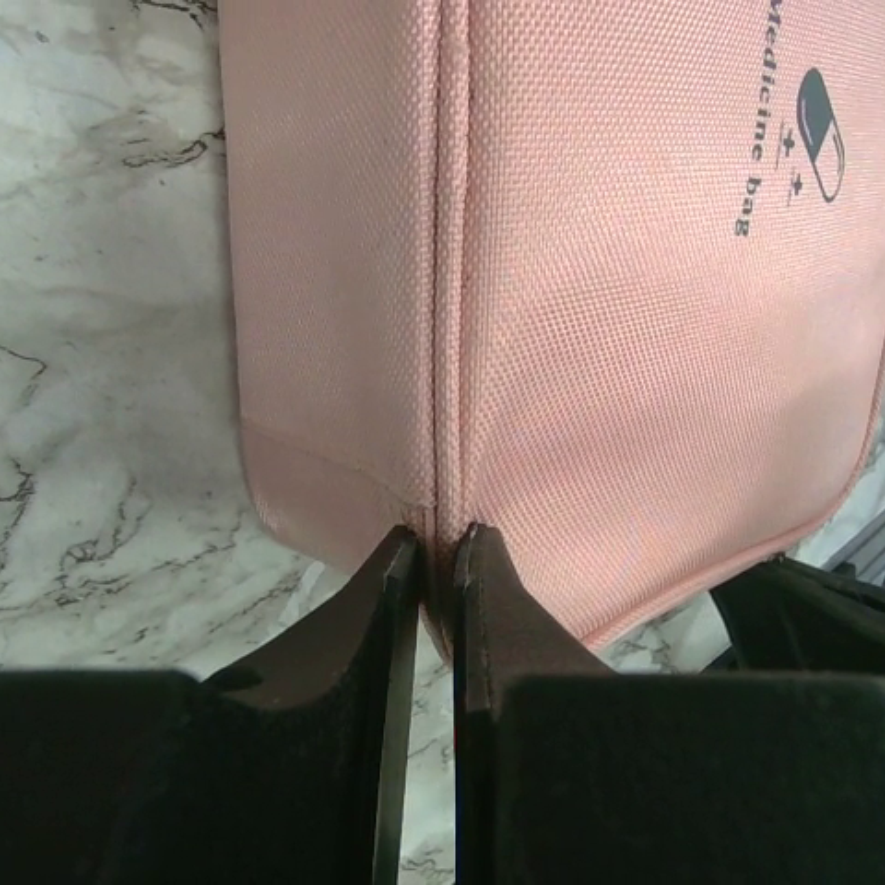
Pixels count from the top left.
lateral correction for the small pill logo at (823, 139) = right
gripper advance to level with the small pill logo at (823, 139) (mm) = 109
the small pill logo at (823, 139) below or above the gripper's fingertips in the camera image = above
